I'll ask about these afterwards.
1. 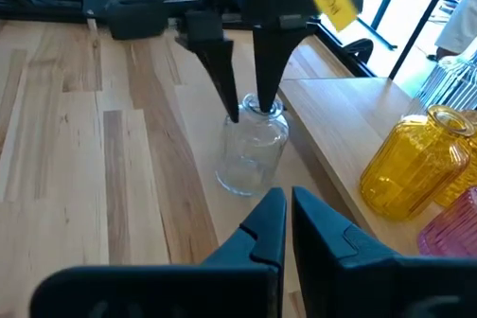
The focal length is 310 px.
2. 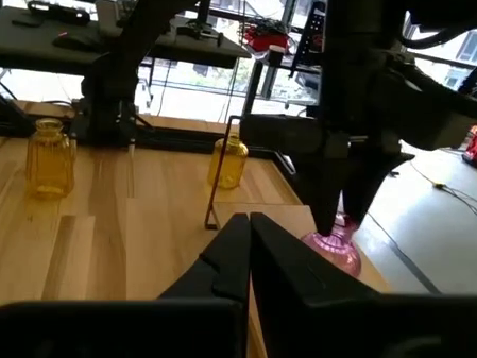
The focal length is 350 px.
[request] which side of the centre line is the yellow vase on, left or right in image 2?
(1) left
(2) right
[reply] 1
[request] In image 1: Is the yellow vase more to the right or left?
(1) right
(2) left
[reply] 1
